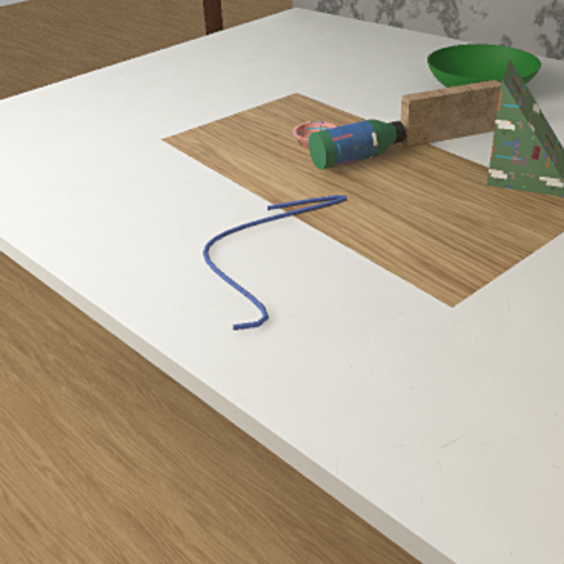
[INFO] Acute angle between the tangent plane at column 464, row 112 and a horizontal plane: 90°
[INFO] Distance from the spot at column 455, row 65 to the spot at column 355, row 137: 39 centimetres
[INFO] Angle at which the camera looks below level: 37°
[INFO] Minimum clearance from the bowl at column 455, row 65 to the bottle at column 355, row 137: 18 centimetres
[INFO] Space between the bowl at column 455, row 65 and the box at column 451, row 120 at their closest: 6 centimetres
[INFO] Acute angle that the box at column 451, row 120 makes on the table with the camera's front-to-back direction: 74°
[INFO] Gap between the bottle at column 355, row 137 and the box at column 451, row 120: 1 centimetre
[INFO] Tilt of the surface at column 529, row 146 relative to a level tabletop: 90°
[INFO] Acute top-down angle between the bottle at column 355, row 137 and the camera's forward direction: 67°
